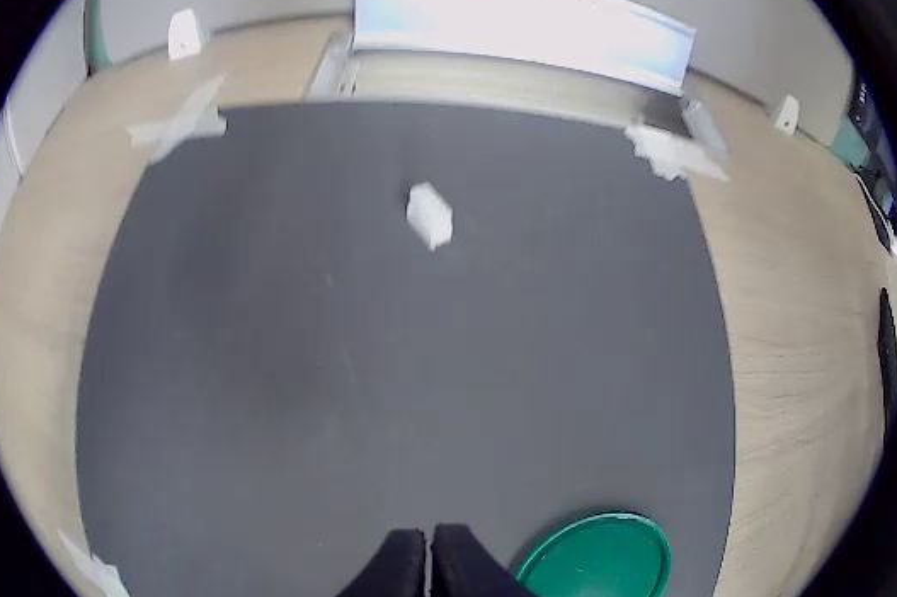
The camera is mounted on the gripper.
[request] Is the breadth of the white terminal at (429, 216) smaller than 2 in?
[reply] Yes.
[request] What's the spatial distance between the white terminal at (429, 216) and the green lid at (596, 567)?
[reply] About 19.6 cm.
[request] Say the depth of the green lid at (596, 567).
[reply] Looks like 17.5 cm.
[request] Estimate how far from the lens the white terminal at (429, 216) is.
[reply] Estimated at 23.8 cm.
